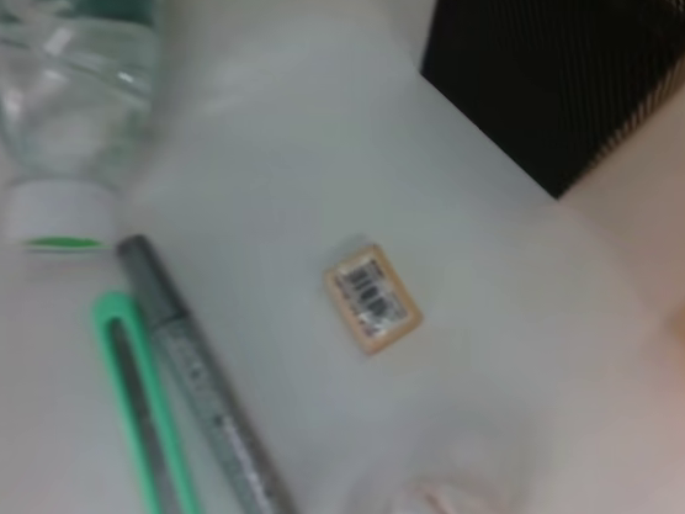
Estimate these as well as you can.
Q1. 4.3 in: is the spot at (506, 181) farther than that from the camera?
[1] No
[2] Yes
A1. [2]

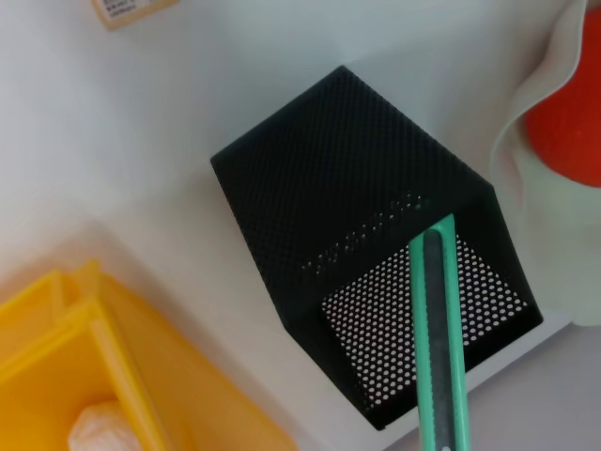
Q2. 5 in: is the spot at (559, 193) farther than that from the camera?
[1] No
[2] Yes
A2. [2]

